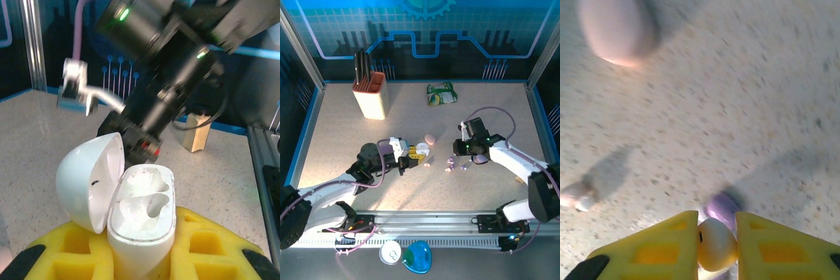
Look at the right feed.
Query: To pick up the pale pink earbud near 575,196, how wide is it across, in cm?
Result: 2.5 cm
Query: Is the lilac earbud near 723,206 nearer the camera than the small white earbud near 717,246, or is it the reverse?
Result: The small white earbud, by the look of it.
